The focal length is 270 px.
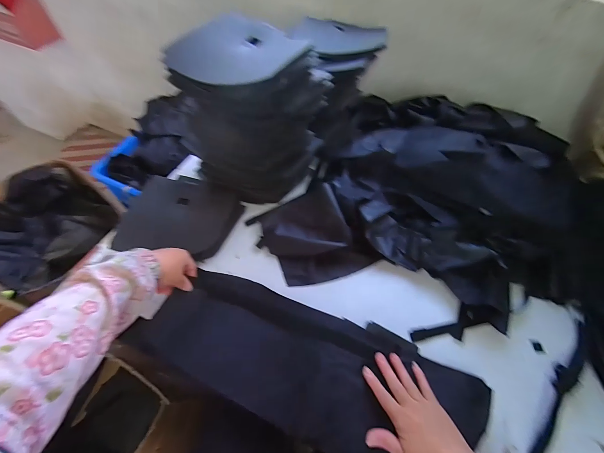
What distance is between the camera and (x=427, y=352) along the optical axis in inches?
18.69

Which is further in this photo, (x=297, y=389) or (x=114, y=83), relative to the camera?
(x=114, y=83)

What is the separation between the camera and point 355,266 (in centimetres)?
56.3

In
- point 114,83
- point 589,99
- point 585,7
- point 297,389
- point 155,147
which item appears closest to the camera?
point 297,389

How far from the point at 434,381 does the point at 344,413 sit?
0.158m

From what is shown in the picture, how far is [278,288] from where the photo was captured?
0.529 m

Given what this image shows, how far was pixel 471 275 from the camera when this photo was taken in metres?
0.521

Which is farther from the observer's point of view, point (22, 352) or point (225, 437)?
point (225, 437)

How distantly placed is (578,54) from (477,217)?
18.53 inches

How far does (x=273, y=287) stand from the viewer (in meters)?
0.531

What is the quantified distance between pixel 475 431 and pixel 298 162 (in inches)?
22.23

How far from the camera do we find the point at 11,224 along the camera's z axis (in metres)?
1.017

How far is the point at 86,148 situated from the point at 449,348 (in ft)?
7.193

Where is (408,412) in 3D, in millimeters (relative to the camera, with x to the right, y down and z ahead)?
(157, 274, 391)

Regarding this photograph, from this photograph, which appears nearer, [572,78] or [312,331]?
[312,331]

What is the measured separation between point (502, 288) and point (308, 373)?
39.6 centimetres

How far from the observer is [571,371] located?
46.4 cm

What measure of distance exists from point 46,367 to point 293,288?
1.191 feet

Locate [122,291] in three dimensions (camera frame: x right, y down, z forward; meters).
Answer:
(-0.230, 0.083, 0.339)

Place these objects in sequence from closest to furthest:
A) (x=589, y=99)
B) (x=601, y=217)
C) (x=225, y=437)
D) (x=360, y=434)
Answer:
1. (x=360, y=434)
2. (x=225, y=437)
3. (x=589, y=99)
4. (x=601, y=217)

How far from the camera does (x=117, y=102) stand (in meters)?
1.660

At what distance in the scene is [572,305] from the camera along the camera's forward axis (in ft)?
1.761

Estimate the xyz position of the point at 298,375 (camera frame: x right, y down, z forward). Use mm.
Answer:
(-6, 247, 441)
